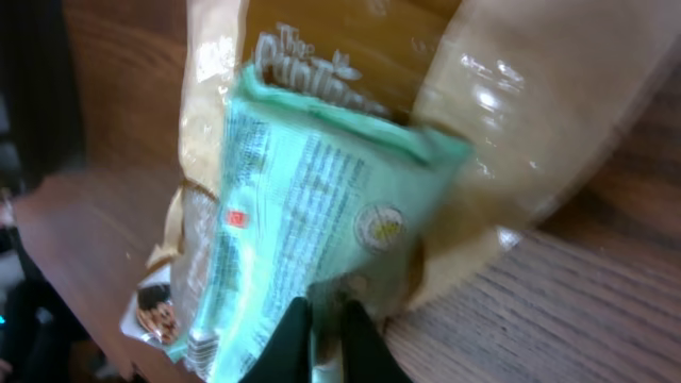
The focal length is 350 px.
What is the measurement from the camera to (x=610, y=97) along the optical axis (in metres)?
0.08

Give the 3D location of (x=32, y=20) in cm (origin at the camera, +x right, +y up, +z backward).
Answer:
(-20.8, 11.6, -23.4)

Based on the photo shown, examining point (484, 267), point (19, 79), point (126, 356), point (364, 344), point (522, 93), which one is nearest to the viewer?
point (364, 344)

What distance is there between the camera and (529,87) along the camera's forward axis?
8.8cm

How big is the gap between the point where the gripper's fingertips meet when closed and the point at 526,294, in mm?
61

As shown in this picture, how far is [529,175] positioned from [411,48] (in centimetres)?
4.8

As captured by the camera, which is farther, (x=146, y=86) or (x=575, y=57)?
(x=146, y=86)

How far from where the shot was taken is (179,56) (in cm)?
18.3

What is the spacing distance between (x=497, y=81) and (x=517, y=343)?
0.09m

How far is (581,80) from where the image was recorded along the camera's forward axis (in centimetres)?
8.4

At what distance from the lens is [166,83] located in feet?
0.65

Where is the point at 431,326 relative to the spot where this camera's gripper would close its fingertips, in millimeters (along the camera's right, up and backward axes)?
(36, -17, -37)

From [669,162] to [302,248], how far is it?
0.09 metres

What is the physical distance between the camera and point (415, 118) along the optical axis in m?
0.10

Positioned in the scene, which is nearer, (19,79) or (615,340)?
(615,340)

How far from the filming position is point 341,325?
8.7 cm

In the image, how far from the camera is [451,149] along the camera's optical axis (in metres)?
0.09

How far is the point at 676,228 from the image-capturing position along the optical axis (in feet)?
0.27

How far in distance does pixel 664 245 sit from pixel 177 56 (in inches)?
8.37

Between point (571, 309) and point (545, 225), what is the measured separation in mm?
27

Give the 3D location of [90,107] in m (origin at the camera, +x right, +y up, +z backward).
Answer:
(-0.193, 0.064, -0.268)

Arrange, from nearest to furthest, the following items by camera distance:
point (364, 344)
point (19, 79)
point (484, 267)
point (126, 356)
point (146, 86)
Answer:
1. point (364, 344)
2. point (484, 267)
3. point (146, 86)
4. point (19, 79)
5. point (126, 356)

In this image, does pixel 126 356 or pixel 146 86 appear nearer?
pixel 146 86

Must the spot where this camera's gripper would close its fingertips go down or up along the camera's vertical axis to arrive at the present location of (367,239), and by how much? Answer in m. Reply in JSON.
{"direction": "up", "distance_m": 0.023}

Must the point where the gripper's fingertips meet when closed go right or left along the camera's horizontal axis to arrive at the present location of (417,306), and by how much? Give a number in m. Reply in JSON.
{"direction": "right", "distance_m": 0.031}

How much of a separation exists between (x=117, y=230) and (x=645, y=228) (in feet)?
1.16

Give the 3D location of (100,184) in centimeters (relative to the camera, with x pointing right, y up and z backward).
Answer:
(-20.8, 0.5, -30.1)
